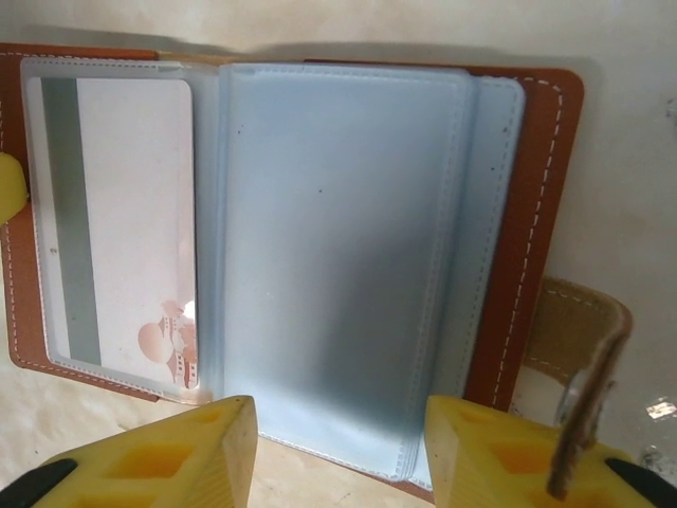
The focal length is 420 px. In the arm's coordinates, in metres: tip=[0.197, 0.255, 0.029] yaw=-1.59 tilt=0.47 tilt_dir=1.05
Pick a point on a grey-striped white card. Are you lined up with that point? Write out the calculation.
Grey-striped white card: pixel (128, 212)
Going straight down, the gripper lands at: (354, 398)
Gap right in the image ≈ -0.067 m
Gap up in the image ≈ 0.042 m
Image right, in the arm's axes = (cos(yaw), sin(yaw)) = (cos(-1.59), sin(-1.59)) = (-0.019, -1.000)
Image up, in the arm's axes = (-sin(yaw), cos(yaw)) = (1.000, -0.019)
Move = gap right × image right + gap up × image up = -0.067 × (-0.019, -1.000) + 0.042 × (1.000, -0.019) = (0.043, 0.066) m
Goal = tip + move = (0.197, 0.255) + (0.043, 0.066) = (0.240, 0.321) m
Distance to move = √(0.043² + 0.066²) = 0.079 m
Lined up (within 0.02 m)? 0.079 ≥ 0.02, so no
